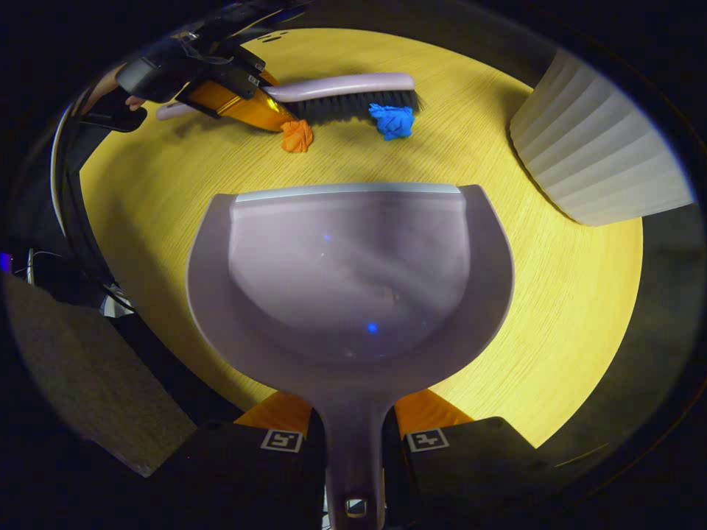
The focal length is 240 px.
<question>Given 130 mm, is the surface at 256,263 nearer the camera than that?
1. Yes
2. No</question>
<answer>2</answer>
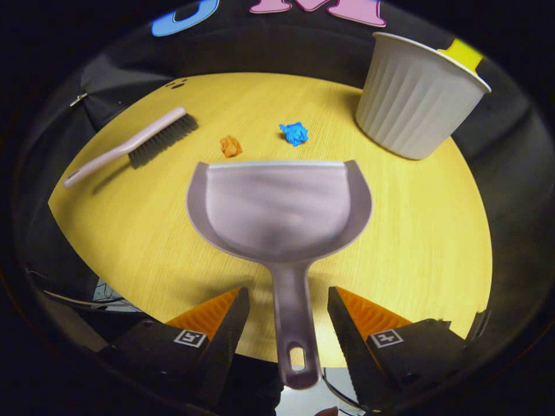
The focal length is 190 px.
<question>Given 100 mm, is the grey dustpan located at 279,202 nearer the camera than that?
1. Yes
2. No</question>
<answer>2</answer>
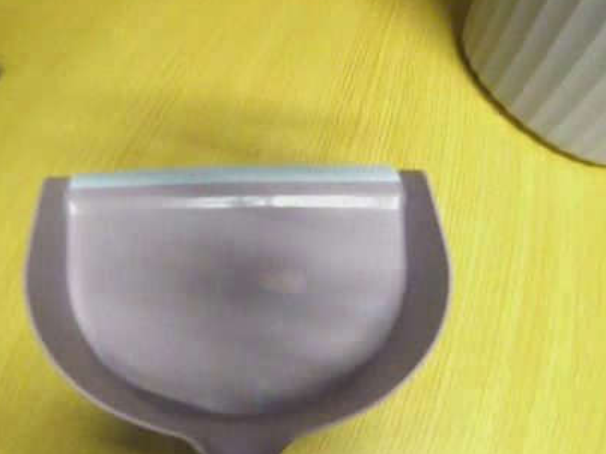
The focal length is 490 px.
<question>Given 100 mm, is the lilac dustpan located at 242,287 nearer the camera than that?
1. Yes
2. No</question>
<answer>2</answer>
